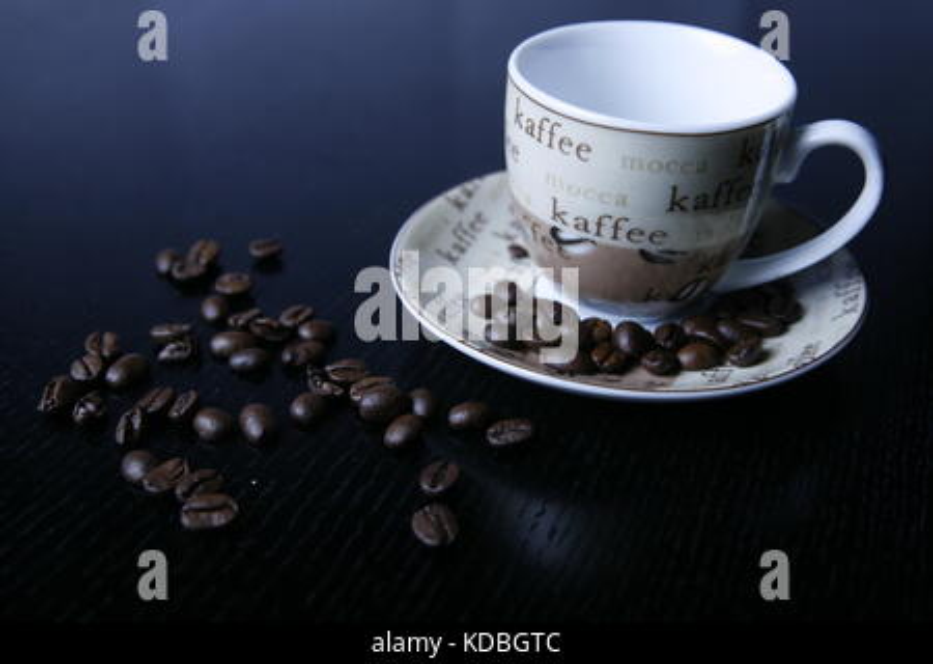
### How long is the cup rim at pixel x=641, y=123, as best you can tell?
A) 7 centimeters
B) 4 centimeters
A) 7 centimeters

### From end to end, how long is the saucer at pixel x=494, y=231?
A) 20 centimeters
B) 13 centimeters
B) 13 centimeters

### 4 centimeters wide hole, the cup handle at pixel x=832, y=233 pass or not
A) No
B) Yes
B) Yes

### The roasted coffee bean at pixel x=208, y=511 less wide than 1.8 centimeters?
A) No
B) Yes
B) Yes

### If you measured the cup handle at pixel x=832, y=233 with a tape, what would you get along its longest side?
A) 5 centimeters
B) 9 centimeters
A) 5 centimeters

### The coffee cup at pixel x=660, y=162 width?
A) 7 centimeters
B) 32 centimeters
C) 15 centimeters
A) 7 centimeters

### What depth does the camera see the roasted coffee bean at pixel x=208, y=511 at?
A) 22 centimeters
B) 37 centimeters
B) 37 centimeters

